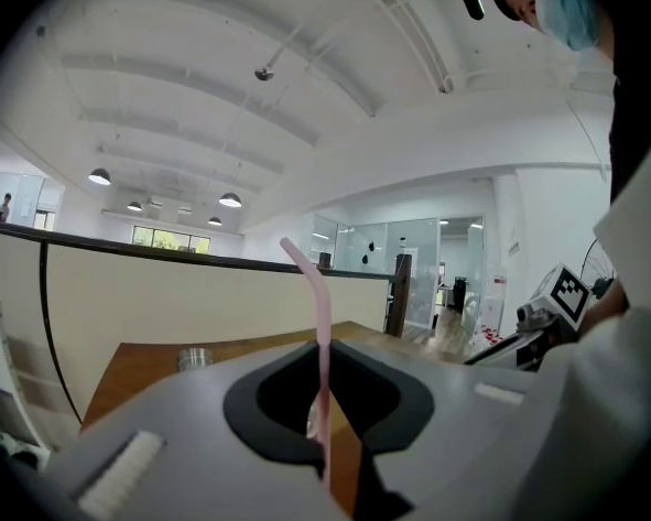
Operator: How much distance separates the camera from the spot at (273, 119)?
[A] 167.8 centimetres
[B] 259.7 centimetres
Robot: [B] 259.7 centimetres
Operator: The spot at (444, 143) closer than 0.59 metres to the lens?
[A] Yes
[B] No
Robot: [B] No
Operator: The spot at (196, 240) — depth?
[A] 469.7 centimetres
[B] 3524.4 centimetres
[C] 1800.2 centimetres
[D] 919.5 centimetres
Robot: [A] 469.7 centimetres
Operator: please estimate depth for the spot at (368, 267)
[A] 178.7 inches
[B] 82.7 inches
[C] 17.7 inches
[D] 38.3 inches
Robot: [A] 178.7 inches
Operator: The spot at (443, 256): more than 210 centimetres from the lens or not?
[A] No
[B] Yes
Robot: [B] Yes
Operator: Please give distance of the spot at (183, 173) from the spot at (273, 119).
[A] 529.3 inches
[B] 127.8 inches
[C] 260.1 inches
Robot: [B] 127.8 inches
